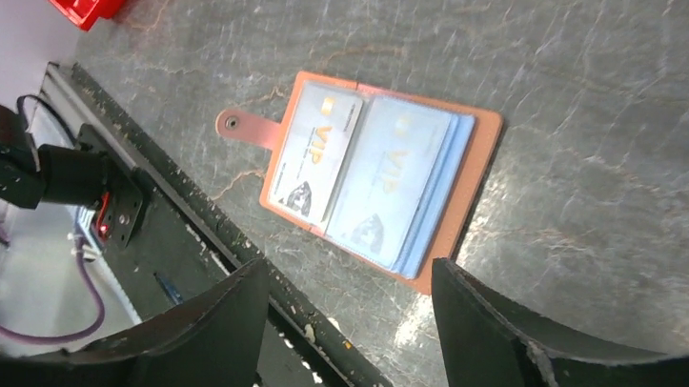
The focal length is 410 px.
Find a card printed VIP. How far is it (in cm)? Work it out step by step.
Position in the image: (329, 107)
Endpoints: (293, 213), (335, 88)
Apparent size = sqrt((335 - 293)**2 + (213 - 88)**2) = 132 px
Physical size ~ 9.0 cm
Distance from the camera = focal length * physical size / apparent size = 410 * 9.0 / 132 = 28.0 cm
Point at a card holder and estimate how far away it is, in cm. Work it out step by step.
Position in the image: (381, 155)
Endpoints: (316, 234), (374, 87)
Apparent size = sqrt((374 - 316)**2 + (234 - 87)**2) = 158 px
Physical size ~ 10.3 cm
Distance from the camera = focal length * physical size / apparent size = 410 * 10.3 / 158 = 26.7 cm
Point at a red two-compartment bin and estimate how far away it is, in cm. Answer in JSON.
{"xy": [90, 10], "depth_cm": 47.0}
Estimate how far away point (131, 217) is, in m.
0.419
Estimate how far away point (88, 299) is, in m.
0.481
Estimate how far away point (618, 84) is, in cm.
18.6
